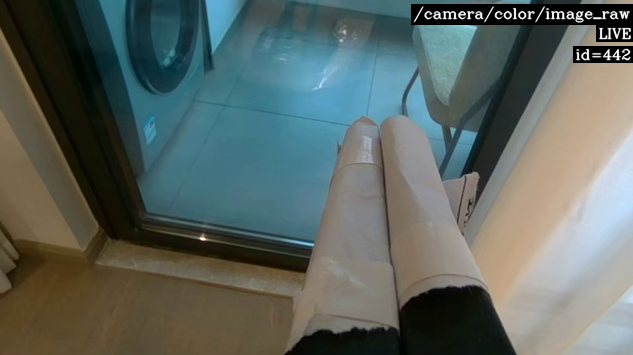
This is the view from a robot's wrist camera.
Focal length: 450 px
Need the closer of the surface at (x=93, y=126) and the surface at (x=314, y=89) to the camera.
the surface at (x=314, y=89)
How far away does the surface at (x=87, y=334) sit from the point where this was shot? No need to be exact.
around 1272 mm
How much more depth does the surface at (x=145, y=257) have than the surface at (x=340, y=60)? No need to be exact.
around 566 mm
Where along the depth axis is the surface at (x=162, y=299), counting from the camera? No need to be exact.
around 1316 mm
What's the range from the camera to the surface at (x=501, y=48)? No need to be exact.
around 737 mm
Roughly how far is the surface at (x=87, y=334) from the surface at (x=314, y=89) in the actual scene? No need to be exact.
around 949 mm
